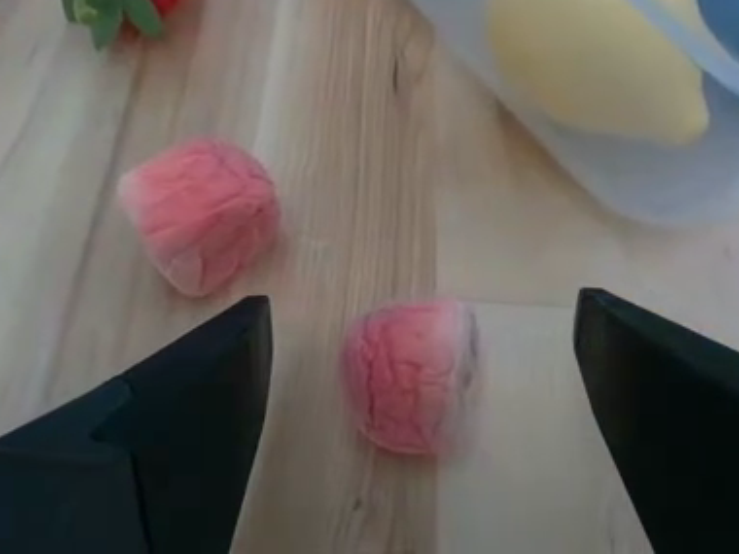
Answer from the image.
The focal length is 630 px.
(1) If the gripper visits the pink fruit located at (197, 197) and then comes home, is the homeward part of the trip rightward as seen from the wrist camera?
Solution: yes
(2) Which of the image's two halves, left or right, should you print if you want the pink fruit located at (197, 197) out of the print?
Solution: right
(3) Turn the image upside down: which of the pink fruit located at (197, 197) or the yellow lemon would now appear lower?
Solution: the yellow lemon
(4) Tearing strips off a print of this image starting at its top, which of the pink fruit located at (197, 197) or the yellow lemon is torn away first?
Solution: the yellow lemon
